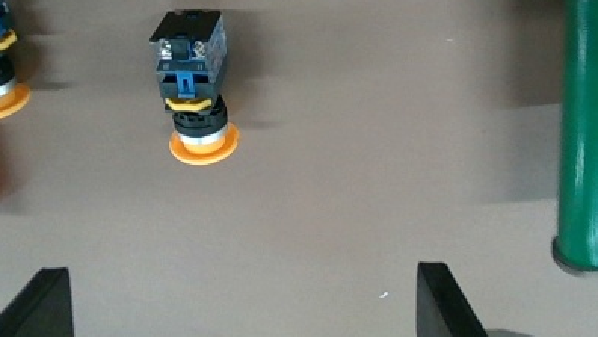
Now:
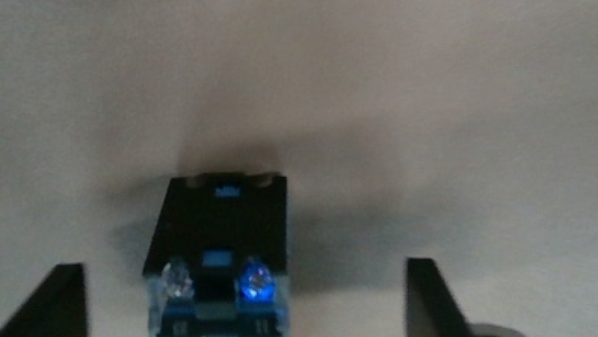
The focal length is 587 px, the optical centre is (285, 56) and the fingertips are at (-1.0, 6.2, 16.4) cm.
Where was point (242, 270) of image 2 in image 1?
[192, 42]
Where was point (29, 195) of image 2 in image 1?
[104, 21]
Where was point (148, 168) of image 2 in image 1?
[158, 7]
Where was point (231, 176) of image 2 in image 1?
[196, 10]
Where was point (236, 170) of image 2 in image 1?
[198, 8]
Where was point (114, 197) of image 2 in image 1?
[142, 22]
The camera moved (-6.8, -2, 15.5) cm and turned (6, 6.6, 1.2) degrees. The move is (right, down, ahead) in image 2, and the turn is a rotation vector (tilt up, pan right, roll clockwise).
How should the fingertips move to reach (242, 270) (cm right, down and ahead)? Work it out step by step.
Match in image 1: (192, 42)
Lens distortion: small
Corrected for the turn = (192, 42) rotated by (-6, -6.6, -1.2) degrees = (121, 107)
Parallax in y = 107 - 270 = -163 px
Pixels from centre = 107 - 56 = 51 px
Depth = (focal length × move down - pixels from centre × move ahead) / parallax = (587 × (-2) - 51 × 15.5) / (-163) = (-1174 - 790.5) / (-163) = -1964.5 / (-163) = 12.1 cm
Right of the camera = (x - centre x) × depth / focal length = (242 - 285) × 12.1 / 587 = -0.9 cm
Down from the camera = (y - centre y) × depth / focal length = (270 - 56) × 12.1 / 587 = 4.4 cm
Offset = (right, down, depth) - fingertips = (-0.9, 4.4, 12.1) - (-1.0, 6.2, 16.4) = (0.1, -1.8, -4.3) cm
Between the fingers? no
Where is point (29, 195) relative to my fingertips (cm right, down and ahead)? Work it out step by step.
Match in image 1: (104, 21)
Lens distortion: small
Corrected for the turn = (104, 21) rotated by (-6, -6.6, -1.2) degrees = (27, 87)
Parallax in y = 87 - 195 = -108 px
Pixels from centre = 87 - 56 = 31 px
Depth = (focal length × move down - pixels from centre × move ahead) / parallax = (587 × (-2) - 31 × 15.5) / (-108) = (-1174 - 480.5) / (-108) = -1654.5 / (-108) = 15.3 cm
Right of the camera = (x - centre x) × depth / focal length = (29 - 285) × 15.3 / 587 = -6.7 cm
Down from the camera = (y - centre y) × depth / focal length = (195 - 56) × 15.3 / 587 = 3.6 cm
Offset = (right, down, depth) - fingertips = (-6.7, 3.6, 15.3) - (-1.0, 6.2, 16.4) = (-5.7, -2.6, -1.1) cm
Between the fingers? no
